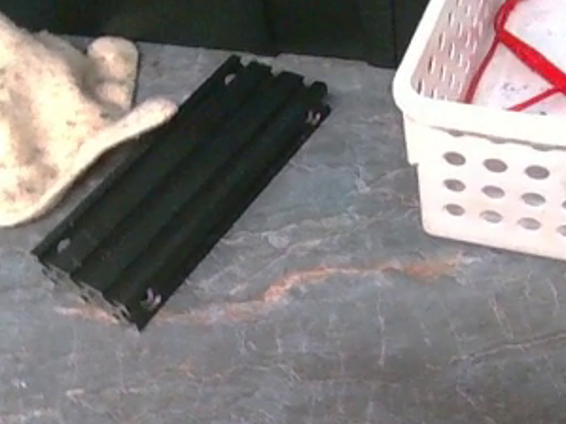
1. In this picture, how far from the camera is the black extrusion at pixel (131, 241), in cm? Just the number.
31.0
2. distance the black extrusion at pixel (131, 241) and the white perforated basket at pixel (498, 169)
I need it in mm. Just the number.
151
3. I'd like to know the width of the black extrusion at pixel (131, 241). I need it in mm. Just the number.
57
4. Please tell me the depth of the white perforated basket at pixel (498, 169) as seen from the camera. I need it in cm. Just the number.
26.1
